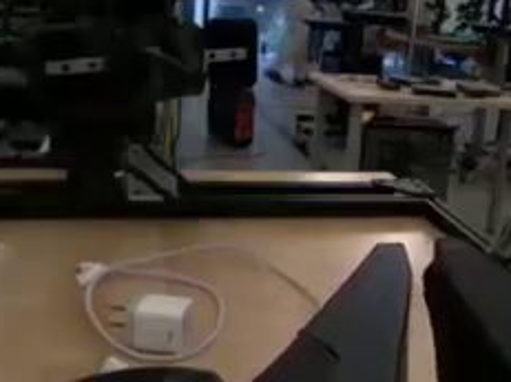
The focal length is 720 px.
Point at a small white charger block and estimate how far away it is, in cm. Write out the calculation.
Pixel: (160, 310)
Opposite edges: (156, 352), (162, 295)
Apparent size = √((162 − 156)² + (352 − 295)²) = 57 px
Physical size ≈ 3.9 cm
Distance from the camera = focal length × physical size / apparent size = 720 × 3.9 / 57 = 49.3 cm
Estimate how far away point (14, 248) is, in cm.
62.9
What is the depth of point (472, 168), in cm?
403.9
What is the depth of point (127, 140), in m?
0.731
